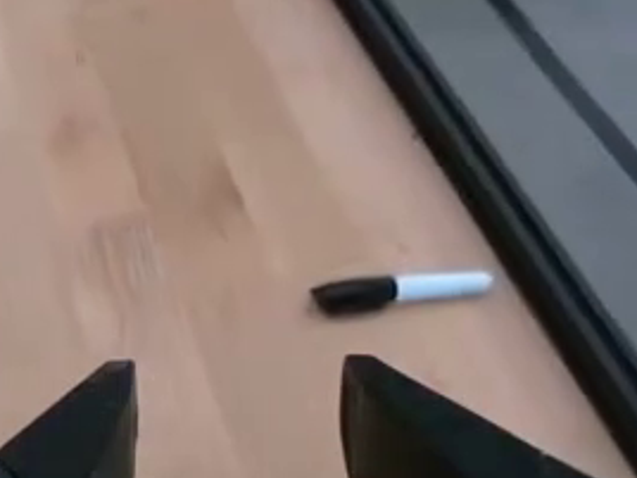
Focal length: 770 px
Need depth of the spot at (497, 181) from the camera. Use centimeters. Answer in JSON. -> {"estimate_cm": 41.2}
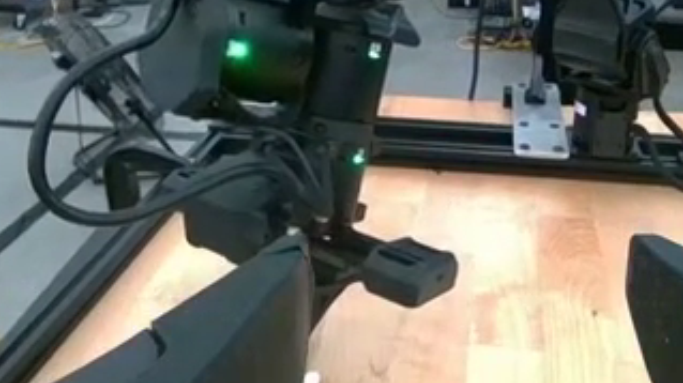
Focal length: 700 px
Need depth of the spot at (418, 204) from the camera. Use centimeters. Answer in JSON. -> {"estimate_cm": 59.3}
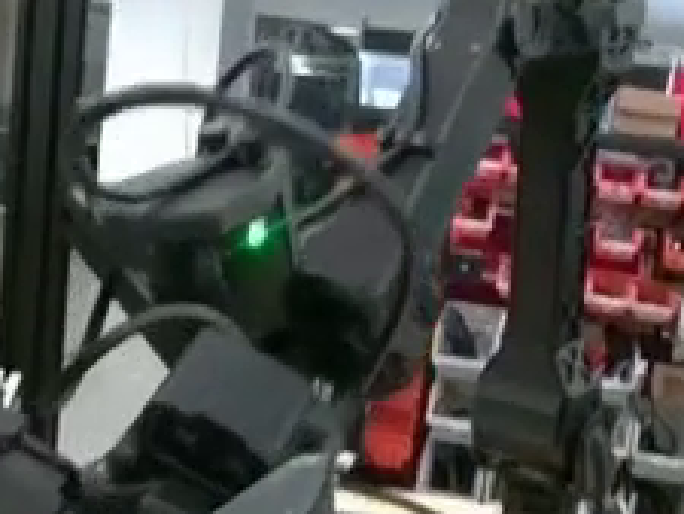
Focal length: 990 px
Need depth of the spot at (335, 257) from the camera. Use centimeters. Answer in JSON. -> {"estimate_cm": 40.9}
